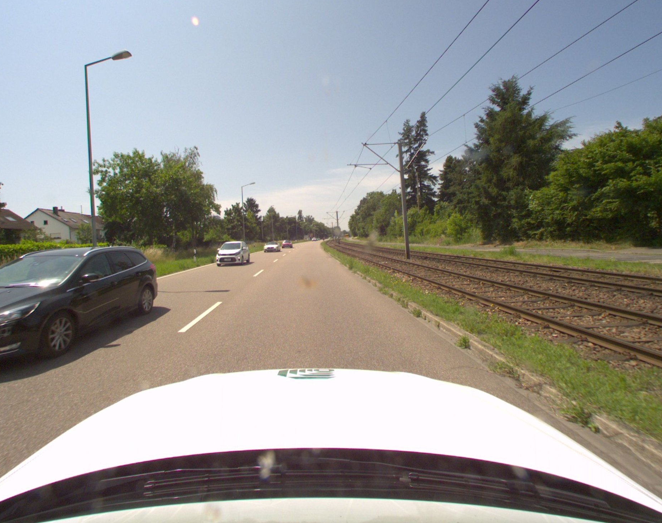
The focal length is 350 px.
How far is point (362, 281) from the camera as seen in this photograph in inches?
467

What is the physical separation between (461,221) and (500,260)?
26.4 m

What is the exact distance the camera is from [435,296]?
8179 millimetres

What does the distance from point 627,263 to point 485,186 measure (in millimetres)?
21284

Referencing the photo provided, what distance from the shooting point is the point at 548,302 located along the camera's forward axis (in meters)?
7.68

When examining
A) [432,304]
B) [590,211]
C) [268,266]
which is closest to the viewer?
[432,304]

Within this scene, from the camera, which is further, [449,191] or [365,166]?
[449,191]

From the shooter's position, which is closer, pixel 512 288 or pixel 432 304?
pixel 432 304

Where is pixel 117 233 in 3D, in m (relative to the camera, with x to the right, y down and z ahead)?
(-33.06, -4.26, 50.48)

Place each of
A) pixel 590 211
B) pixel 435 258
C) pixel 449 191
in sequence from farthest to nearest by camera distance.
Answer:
pixel 449 191
pixel 590 211
pixel 435 258

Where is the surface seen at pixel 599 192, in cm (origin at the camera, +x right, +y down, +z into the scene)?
(1533, -400, 2136)

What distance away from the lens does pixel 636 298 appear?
24.4ft

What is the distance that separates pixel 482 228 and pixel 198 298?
107 feet

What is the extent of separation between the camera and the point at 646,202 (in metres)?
19.1

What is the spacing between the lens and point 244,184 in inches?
1640

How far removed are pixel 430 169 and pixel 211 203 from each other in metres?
52.5

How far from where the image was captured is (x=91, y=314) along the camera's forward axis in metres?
5.27

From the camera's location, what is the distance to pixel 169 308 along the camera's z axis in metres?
7.58

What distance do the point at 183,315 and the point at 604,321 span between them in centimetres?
734

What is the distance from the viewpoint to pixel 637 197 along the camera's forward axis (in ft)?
63.9

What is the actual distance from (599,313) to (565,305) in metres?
0.73

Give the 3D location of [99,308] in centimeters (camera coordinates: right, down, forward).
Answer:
(-389, 77, 554)

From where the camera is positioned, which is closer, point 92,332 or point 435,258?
point 92,332
